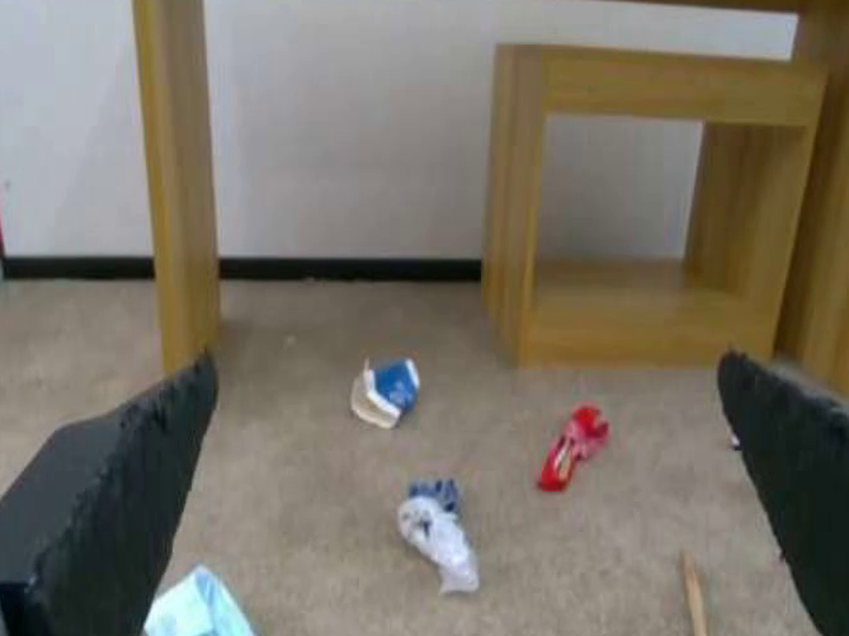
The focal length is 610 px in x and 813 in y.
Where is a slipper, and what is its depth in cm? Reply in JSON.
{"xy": [383, 394], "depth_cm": 105.2}
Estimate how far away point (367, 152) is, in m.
1.572
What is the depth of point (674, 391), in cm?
119.0
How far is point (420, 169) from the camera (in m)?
1.598
